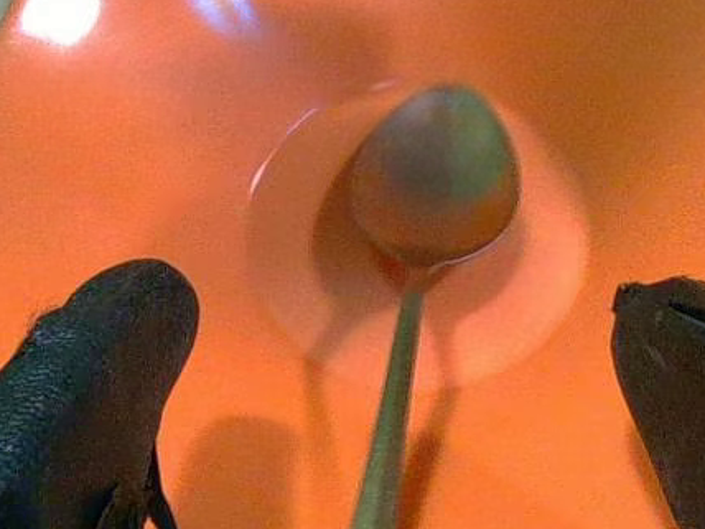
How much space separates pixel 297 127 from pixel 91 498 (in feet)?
0.428

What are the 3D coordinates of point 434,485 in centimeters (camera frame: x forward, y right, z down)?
(13.7, 1.6, 4.5)

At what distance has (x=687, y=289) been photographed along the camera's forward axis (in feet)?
0.300

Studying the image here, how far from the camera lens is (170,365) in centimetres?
9.3

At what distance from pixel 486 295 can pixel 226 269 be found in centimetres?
6.5

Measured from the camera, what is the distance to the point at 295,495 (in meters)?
0.128

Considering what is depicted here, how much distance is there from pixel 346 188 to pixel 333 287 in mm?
28

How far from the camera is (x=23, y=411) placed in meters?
0.063

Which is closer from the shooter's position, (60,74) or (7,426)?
(7,426)

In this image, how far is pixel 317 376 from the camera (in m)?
0.157

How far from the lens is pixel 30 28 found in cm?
15.4

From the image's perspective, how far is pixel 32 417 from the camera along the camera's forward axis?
6.3 cm

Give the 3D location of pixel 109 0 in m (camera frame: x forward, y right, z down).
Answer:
(0.161, -0.060, -0.065)

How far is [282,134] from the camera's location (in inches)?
7.21

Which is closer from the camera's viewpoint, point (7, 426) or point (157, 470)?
point (7, 426)

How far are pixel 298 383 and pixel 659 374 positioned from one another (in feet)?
0.276

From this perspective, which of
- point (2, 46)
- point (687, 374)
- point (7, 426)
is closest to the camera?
point (7, 426)

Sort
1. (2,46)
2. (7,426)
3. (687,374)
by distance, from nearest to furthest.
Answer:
1. (7,426)
2. (687,374)
3. (2,46)

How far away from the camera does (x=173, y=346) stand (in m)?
0.094

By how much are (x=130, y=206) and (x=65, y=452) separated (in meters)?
0.106

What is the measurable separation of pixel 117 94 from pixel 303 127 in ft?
0.161

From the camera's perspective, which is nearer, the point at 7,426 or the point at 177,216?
the point at 7,426

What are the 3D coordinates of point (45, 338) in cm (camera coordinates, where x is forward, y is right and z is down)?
(7.2, -3.3, 0.8)
